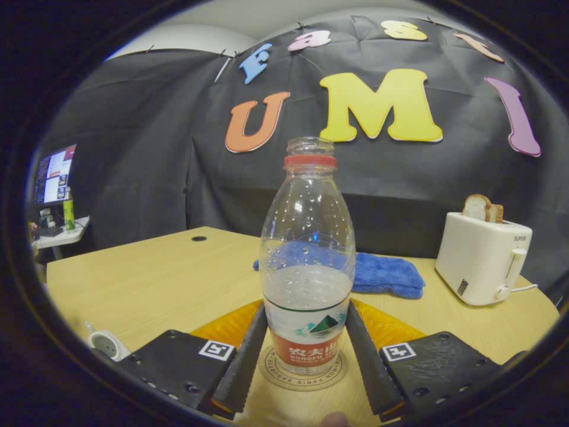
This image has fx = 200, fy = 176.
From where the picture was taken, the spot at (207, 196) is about 851 mm away.
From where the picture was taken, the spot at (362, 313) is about 103 mm away.
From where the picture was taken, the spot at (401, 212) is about 412 mm away.
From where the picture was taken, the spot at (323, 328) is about 96 mm away.
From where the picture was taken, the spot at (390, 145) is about 408 mm away.
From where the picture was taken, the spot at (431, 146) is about 341 mm away.
